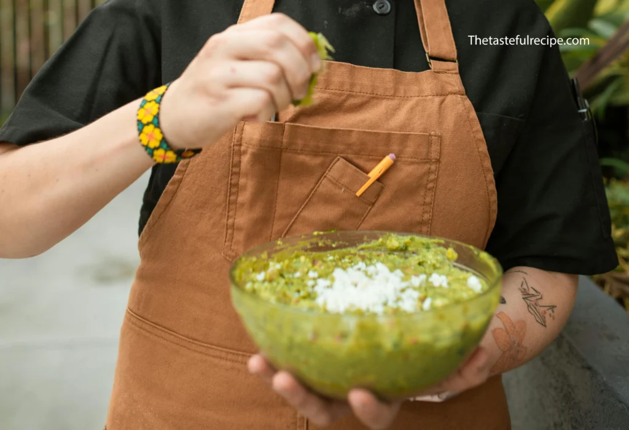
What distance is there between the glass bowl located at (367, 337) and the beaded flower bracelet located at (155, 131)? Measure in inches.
About 10.4 inches
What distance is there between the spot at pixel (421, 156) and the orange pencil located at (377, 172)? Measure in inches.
About 2.1 inches
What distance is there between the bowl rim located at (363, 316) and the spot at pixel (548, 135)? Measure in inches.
About 17.1 inches
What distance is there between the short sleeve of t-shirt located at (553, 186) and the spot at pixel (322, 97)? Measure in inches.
About 11.4 inches
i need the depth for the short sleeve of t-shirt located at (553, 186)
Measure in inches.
About 39.4 inches
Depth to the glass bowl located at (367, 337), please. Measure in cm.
About 68.4 centimetres
